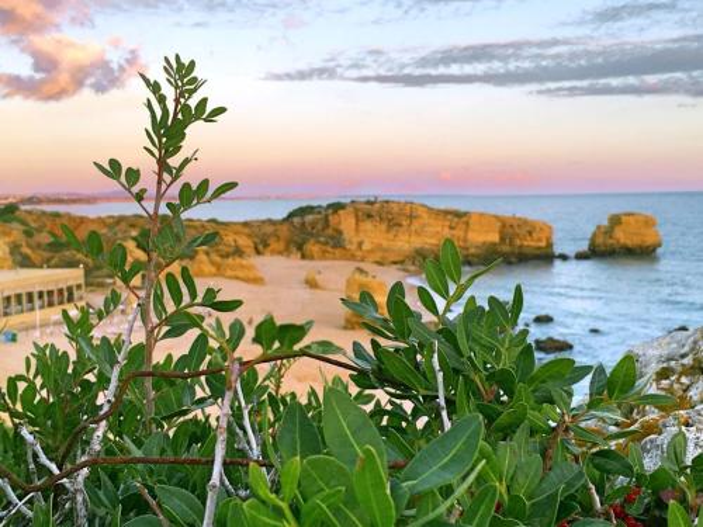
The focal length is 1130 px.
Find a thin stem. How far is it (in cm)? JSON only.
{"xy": [440, 389], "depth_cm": 54.6}
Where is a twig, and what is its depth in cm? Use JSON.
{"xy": [183, 377], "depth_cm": 56.7}
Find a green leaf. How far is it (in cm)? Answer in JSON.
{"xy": [444, 457], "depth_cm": 47.4}
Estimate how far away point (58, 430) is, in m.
0.76
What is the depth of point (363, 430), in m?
0.47
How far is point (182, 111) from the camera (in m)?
0.78
